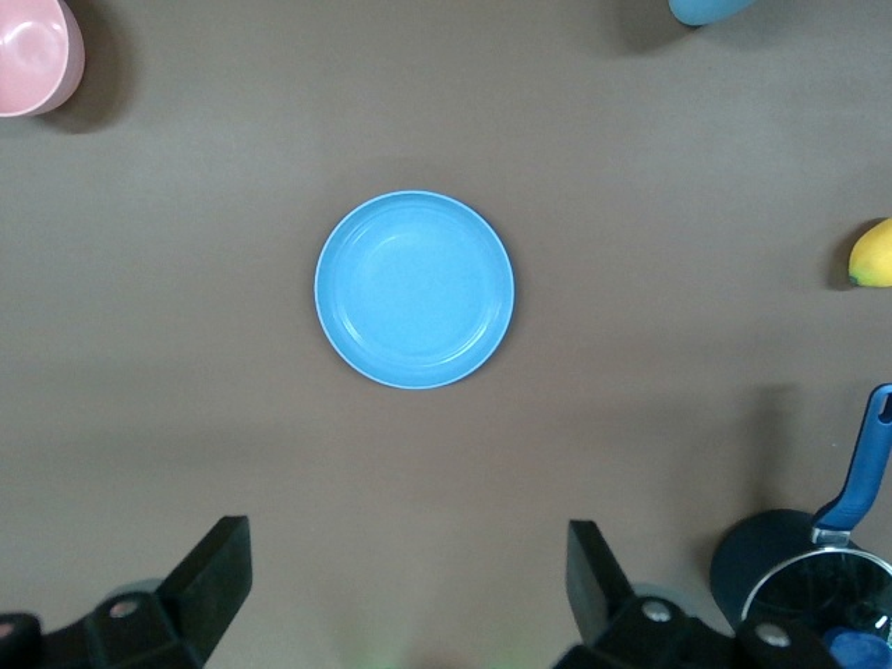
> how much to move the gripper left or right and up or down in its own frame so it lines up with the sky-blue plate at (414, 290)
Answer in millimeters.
left 21 millimeters, up 61 millimeters
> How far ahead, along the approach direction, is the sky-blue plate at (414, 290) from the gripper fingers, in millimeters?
404 millimeters
